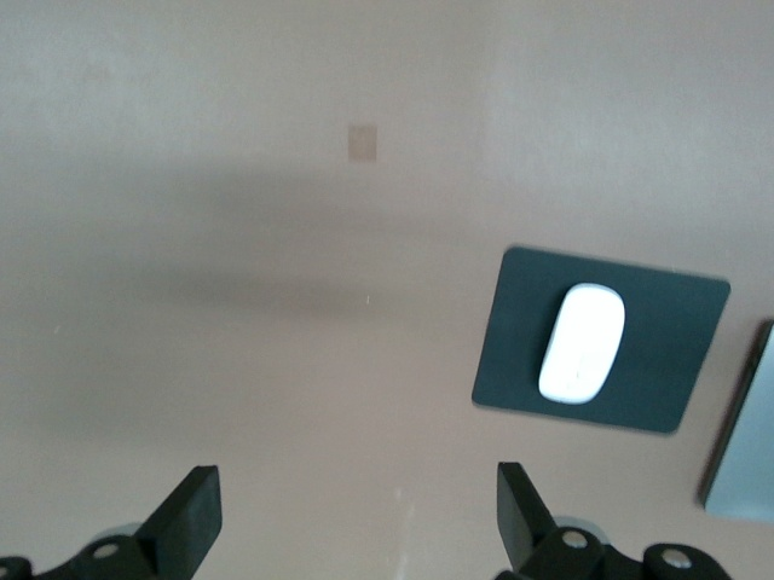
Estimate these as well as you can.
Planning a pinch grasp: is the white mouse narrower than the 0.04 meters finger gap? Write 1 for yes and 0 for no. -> 0
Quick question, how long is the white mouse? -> About 0.114 meters.
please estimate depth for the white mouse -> Estimated at 0.410 meters.
